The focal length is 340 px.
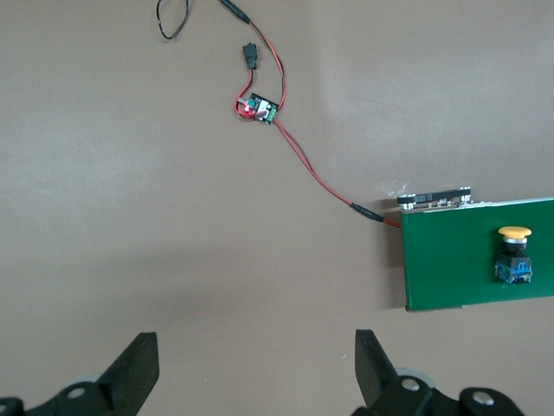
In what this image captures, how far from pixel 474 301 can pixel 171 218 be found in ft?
1.633

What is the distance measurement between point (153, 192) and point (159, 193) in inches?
0.41

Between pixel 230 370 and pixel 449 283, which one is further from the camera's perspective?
pixel 230 370

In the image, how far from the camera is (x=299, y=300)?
0.581 metres

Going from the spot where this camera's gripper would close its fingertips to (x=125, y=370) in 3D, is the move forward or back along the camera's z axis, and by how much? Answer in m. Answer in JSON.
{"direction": "back", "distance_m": 0.046}

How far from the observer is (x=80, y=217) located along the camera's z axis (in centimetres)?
57.4

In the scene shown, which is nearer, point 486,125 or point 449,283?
point 449,283

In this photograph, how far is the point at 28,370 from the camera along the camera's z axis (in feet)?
1.972

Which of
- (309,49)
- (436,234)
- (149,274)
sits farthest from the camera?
(149,274)

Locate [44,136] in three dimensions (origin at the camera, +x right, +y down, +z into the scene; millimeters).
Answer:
(-397, -127, 561)

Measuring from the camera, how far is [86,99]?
1.818 ft

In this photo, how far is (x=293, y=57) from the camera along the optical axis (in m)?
0.543

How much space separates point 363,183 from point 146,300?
42.4 centimetres

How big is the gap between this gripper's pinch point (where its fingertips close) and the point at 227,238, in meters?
0.416

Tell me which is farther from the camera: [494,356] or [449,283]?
[494,356]

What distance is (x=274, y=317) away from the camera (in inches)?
23.01

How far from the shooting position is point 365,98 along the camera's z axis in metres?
0.547

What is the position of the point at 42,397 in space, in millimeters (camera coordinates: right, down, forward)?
(-430, 337, 605)

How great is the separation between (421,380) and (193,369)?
0.578 metres

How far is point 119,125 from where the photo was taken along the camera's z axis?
0.558 m

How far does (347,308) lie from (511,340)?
29.3cm

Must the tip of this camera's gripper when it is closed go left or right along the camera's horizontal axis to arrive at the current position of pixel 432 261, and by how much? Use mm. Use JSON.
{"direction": "right", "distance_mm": 239}

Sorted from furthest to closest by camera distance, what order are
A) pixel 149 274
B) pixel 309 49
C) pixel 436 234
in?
pixel 149 274 → pixel 309 49 → pixel 436 234

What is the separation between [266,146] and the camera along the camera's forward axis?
0.557 meters

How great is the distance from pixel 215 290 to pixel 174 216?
146mm

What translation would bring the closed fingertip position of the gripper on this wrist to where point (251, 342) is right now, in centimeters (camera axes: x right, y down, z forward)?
(-4.0, 16.8, 42.5)

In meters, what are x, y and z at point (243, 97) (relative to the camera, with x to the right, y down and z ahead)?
(-0.059, -0.187, 0.549)
